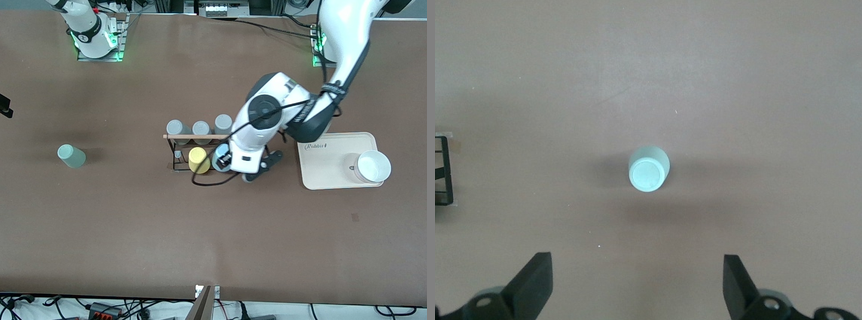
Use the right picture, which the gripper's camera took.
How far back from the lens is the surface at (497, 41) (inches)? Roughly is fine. 20in.
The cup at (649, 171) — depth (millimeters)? I'd estimate 461mm.
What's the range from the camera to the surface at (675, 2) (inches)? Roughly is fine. Close to 19in.
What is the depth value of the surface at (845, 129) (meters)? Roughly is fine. The camera is 0.51m from the surface at (845, 129).
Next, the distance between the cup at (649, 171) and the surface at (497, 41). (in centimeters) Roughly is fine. Best guess: 36cm.
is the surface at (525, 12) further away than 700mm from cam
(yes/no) no
